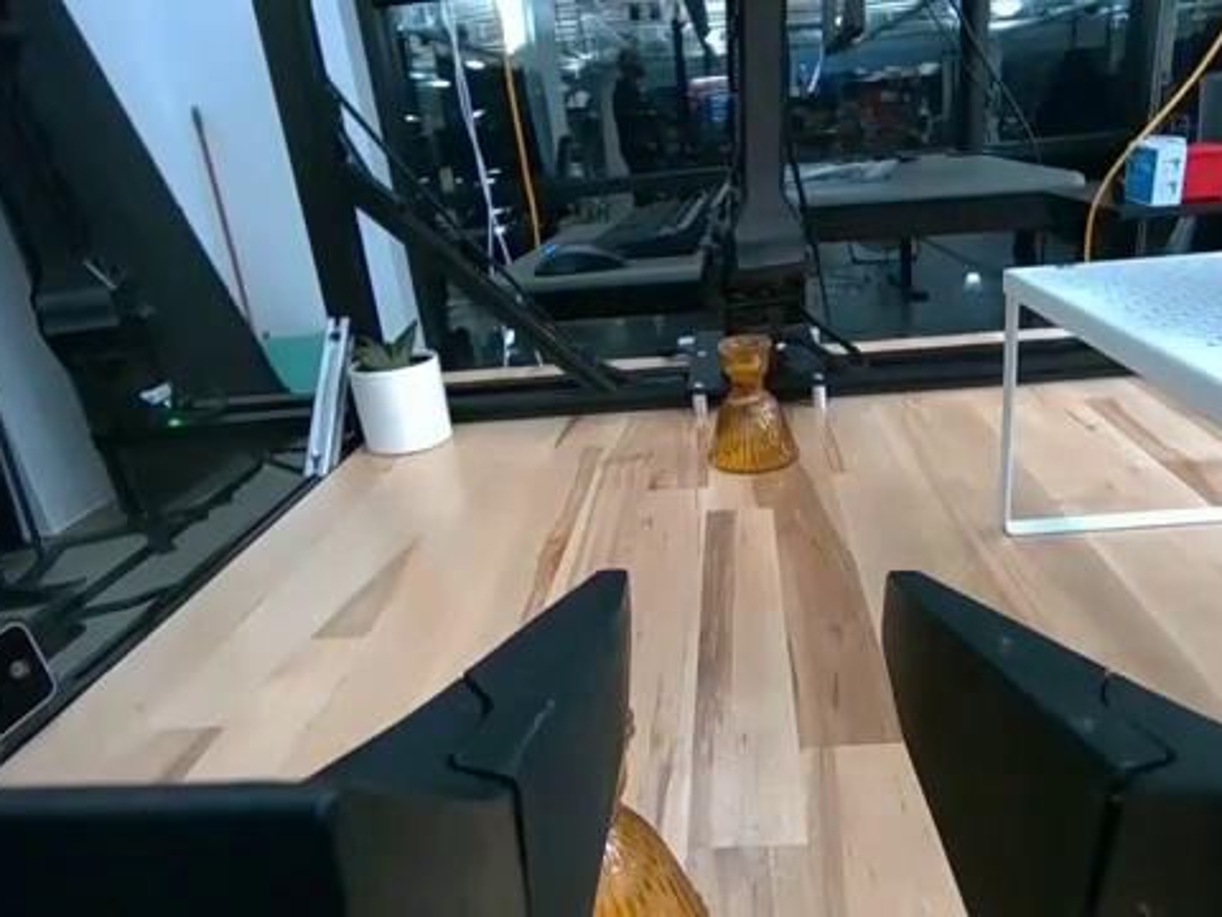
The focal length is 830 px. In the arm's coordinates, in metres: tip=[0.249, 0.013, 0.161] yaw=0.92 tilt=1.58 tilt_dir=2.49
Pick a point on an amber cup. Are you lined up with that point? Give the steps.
Amber cup: pixel (645, 874)
Where the gripper would land if it went straight down: below the picture
Offset right in the picture ≈ -0.042 m
Offset up in the picture ≈ 0.101 m
Picture right, in the arm's axes = (cos(yaw), sin(yaw)) = (cos(0.92), sin(0.92)) = (0.606, 0.796)
Picture up, in the arm's axes = (-sin(yaw), cos(yaw)) = (-0.796, 0.606)
Move = offset right · picture right + offset up · picture up = -0.042 · (0.606, 0.796) + 0.101 · (-0.796, 0.606) = (-0.106, 0.028) m
Goal = tip + move = (0.249, 0.013) + (-0.106, 0.028) = (0.143, 0.041) m
Distance to move = √((-0.106)² + 0.028²) = 0.110 m
Lined up (within 0.02 m)? 0.110 ≥ 0.02, so no
